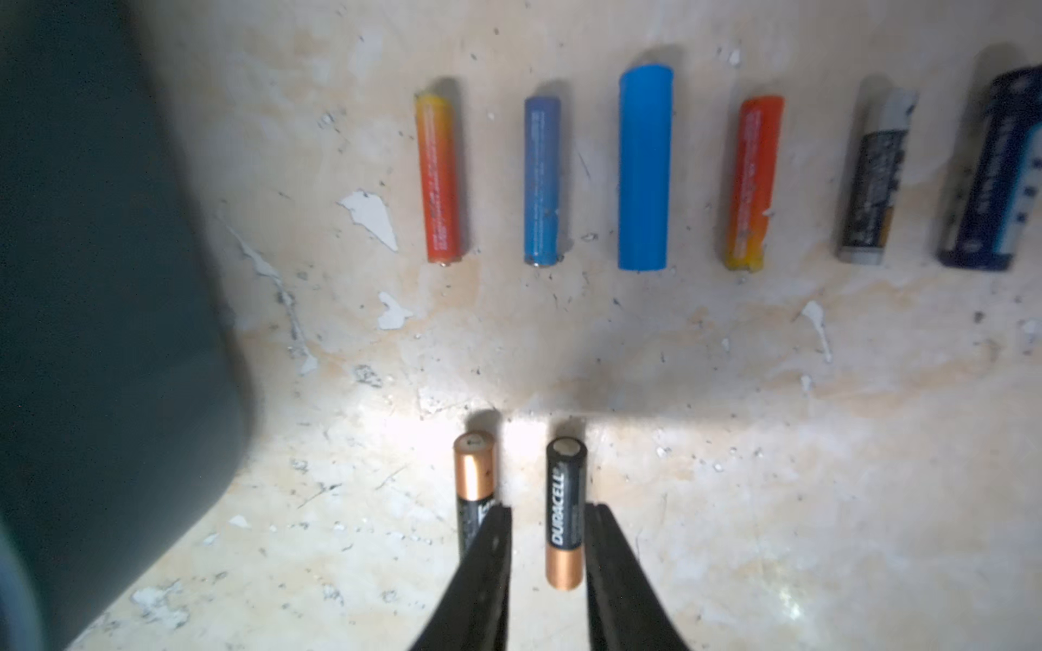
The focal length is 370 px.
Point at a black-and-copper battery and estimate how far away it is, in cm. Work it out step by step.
Location: (566, 451)
Endpoints: (565, 590), (566, 437)
Span in the image = sqrt((566 - 565)**2 + (590 - 437)**2) = 153 px
Real span ~ 5.0 cm
Distance from the camera = focal length * real span / span in the image = 370 * 5.0 / 153 = 12.1 cm
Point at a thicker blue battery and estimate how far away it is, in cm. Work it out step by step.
Location: (646, 84)
Endpoints: (619, 167), (669, 168)
Span in the image = sqrt((669 - 619)**2 + (168 - 167)**2) = 50 px
Real span ~ 1.3 cm
Distance from the camera = focal length * real span / span in the image = 370 * 1.3 / 50 = 9.6 cm
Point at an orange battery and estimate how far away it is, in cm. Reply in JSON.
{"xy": [761, 109], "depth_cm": 9.6}
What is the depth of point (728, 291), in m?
0.114
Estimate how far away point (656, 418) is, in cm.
12.5
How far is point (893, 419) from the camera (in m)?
0.121
